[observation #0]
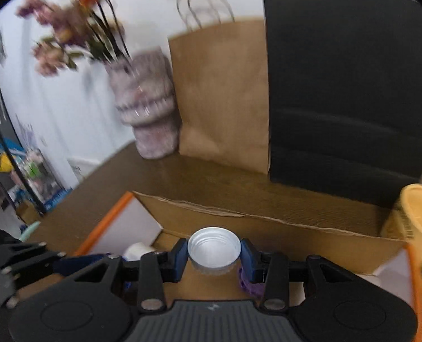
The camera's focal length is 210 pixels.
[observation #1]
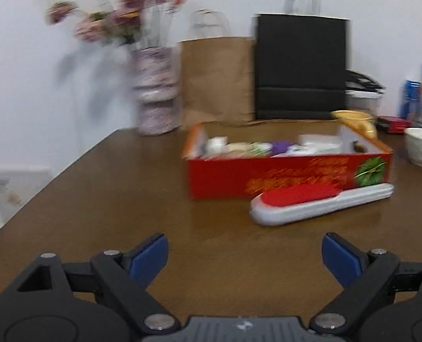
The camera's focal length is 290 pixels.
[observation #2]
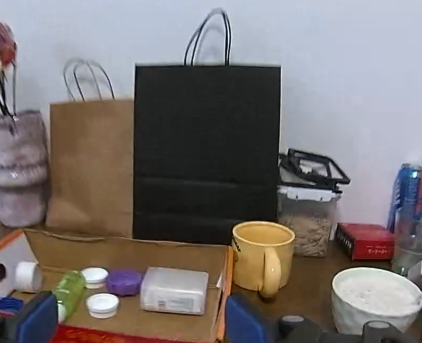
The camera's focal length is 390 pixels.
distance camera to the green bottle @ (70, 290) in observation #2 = 47.8 cm
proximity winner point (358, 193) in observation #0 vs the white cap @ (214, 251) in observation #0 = the white cap @ (214, 251) in observation #0
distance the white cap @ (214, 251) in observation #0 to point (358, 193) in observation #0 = 26.5 cm
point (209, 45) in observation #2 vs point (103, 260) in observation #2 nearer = point (103, 260) in observation #2
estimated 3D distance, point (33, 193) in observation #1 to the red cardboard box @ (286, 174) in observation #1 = 108.3 cm
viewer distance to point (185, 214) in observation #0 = 23.9 cm
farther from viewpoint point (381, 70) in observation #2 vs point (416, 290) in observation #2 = point (381, 70) in observation #2
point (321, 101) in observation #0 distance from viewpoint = 23.4 cm
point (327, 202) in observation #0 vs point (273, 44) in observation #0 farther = point (327, 202) in observation #0
